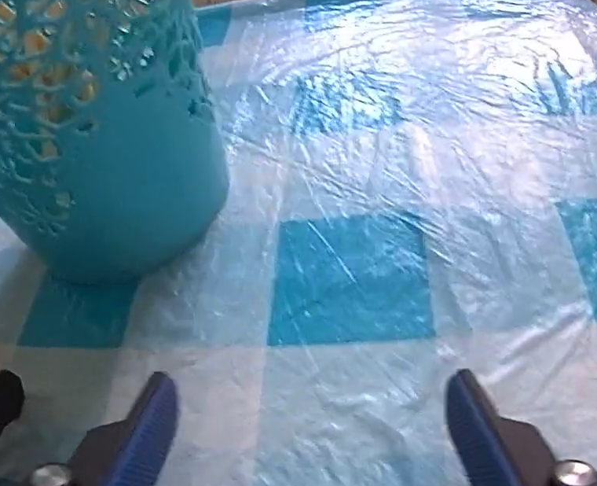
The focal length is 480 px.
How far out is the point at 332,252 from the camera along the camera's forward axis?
0.591 ft

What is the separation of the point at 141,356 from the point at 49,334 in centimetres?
4.9

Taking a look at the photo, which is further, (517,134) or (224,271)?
(517,134)

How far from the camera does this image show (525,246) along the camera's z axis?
0.16 metres

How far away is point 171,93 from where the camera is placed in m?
0.15

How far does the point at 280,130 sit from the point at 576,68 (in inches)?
6.81

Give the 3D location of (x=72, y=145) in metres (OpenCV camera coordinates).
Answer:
(-0.070, -0.031, 0.137)

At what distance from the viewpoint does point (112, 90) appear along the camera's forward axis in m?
0.13

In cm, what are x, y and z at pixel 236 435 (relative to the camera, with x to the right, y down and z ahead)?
(-1.9, 5.9, 13.9)

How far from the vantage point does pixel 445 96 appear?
0.23 meters

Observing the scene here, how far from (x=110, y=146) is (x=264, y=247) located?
0.07 m

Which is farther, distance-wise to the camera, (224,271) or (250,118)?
(250,118)

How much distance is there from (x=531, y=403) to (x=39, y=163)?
169mm

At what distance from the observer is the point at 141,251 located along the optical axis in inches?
7.17

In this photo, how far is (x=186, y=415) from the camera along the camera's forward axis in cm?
14.7

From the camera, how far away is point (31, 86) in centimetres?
11.7

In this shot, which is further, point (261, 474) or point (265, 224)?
point (265, 224)
